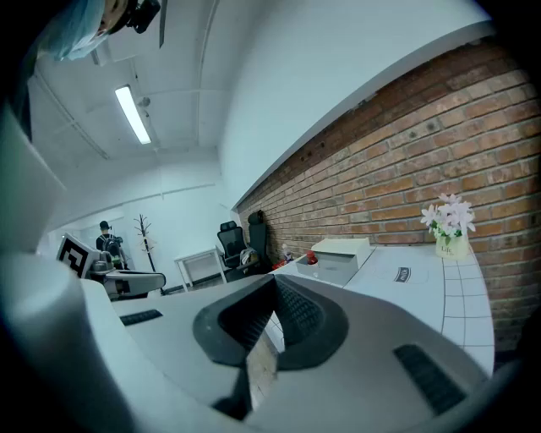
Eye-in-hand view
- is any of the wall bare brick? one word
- Yes
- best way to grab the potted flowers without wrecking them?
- grip the pot, not the petals
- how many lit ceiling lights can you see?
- just one
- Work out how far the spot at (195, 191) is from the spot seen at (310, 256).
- 3.01 m
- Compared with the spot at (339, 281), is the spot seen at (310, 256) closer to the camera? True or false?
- false
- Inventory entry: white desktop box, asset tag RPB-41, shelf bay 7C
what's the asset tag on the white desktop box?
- RPB-41
